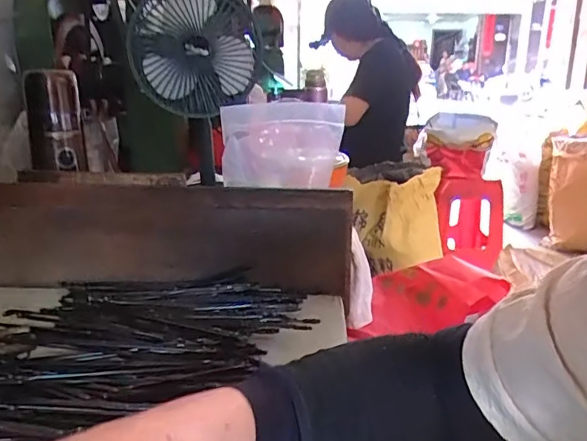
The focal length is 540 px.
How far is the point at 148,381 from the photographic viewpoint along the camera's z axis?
408mm

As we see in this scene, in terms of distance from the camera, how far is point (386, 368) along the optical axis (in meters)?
0.320

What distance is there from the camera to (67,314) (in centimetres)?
50.9

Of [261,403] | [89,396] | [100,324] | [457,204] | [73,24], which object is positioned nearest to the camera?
[261,403]

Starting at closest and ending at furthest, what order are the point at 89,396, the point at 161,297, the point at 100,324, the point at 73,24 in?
the point at 89,396 → the point at 100,324 → the point at 161,297 → the point at 73,24

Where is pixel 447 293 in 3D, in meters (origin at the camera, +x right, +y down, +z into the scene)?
(0.238, 0.112, 0.828)

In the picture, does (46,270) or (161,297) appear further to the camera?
(46,270)

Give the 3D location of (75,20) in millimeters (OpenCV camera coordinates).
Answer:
(-379, -347, 930)

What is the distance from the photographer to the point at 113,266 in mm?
611

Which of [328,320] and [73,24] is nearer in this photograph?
[328,320]

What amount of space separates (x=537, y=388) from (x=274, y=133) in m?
0.420

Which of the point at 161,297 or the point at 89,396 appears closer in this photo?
the point at 89,396

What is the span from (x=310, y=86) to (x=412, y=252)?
580 mm

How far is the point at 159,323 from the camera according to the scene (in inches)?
19.47

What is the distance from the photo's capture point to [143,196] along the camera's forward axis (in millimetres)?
592

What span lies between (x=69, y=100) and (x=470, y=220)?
8.205ft

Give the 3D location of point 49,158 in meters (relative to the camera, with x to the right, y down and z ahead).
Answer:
(-0.288, -0.073, 0.635)

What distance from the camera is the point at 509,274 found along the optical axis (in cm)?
101.1

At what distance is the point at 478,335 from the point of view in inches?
12.03

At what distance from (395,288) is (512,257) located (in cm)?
27.6

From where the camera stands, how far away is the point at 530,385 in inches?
10.62

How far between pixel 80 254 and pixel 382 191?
1.146 m

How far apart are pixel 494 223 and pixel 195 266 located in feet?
8.146
